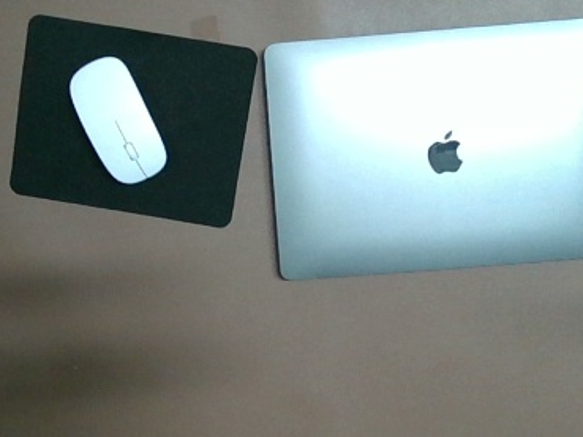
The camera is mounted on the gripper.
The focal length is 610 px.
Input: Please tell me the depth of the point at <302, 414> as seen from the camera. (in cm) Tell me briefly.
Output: I'd say 58.0 centimetres.
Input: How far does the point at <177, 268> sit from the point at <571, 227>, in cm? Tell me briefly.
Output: Approximately 35.8 centimetres.
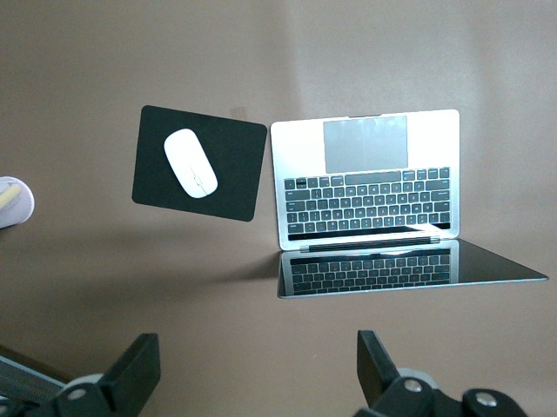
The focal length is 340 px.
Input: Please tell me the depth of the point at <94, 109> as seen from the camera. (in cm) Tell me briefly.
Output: I'd say 53.9 centimetres.
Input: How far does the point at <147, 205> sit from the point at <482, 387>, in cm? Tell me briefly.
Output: Approximately 67.7 centimetres.
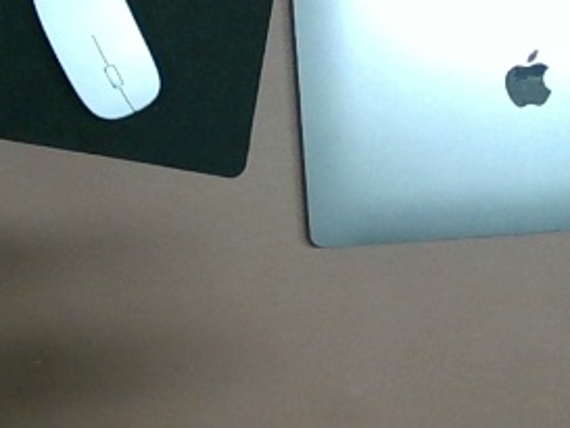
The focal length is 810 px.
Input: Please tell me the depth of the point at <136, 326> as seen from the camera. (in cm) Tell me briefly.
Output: I'd say 57.6 centimetres.
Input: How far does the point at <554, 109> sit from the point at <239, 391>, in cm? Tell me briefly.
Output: Approximately 29.4 centimetres.
